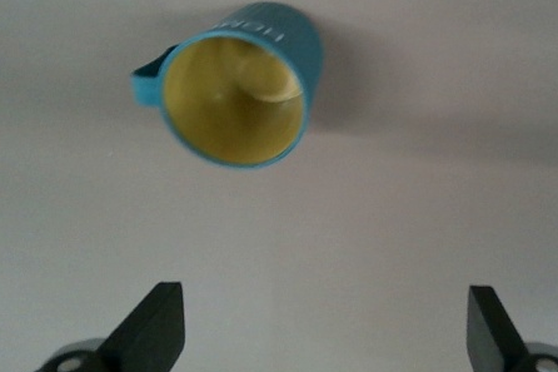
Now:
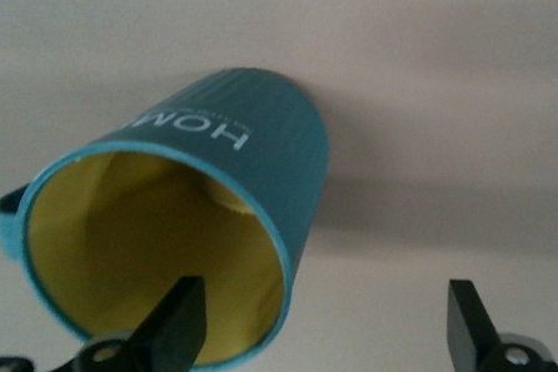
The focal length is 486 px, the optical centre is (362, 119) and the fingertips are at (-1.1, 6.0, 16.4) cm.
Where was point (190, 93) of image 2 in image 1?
[243, 13]
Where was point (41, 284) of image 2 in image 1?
[172, 120]
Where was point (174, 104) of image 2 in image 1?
[238, 17]
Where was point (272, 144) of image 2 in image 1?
[295, 41]
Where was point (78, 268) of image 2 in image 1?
[192, 111]
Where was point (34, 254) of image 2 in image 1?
[167, 101]
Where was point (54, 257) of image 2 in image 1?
[174, 104]
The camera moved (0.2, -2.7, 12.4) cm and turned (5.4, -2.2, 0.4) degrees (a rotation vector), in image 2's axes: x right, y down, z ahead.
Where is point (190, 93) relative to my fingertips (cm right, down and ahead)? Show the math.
Match in image 1: (243, 13)
Lens distortion: small
With the camera's turn undone = (243, 13) rotated by (-5.4, 2.2, -0.4) degrees = (264, 62)
Shift in x = 264 - 190 = 74 px
Pixels from centre = 264 - 362 = -98 px
Depth = (focal length * move right - pixels from centre * move ahead) / shift = (486 * 0.2 - (-98) * 12.4) / 74 = (97.2 - (-1215.2)) / 74 = 1312.4 / 74 = 17.7 cm
Right of the camera = (x - centre x) * depth / focal length = (190 - 362) * 17.7 / 486 = -6.3 cm
Down from the camera = (y - centre y) * depth / focal length = (93 - 119) * 17.7 / 486 = -0.9 cm
From the fingertips = (right, down, depth) - fingertips = (-6.3, -0.9, 17.7) - (-1.1, 6.0, 16.4) = (-5.2, -6.9, 1.3) cm
Between the fingers? no
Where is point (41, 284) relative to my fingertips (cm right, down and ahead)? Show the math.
Match in image 1: (172, 120)
Lens distortion: small
With the camera's turn undone = (172, 120) rotated by (-5.4, 2.2, -0.4) degrees = (193, 167)
Shift in x = 193 - 41 = 152 px
Pixels from centre = 193 - 362 = -169 px
Depth = (focal length * move right - pixels from centre * move ahead) / shift = (486 * 0.2 - (-169) * 12.4) / 152 = (97.2 - (-2095.6)) / 152 = 2192.8 / 152 = 14.4 cm
Right of the camera = (x - centre x) * depth / focal length = (41 - 362) * 14.4 / 486 = -9.5 cm
Down from the camera = (y - centre y) * depth / focal length = (284 - 119) * 14.4 / 486 = 4.9 cm
From the fingertips = (right, down, depth) - fingertips = (-9.5, 4.9, 14.4) - (-1.1, 6.0, 16.4) = (-8.4, -1.1, -2.0) cm
Between the fingers? no
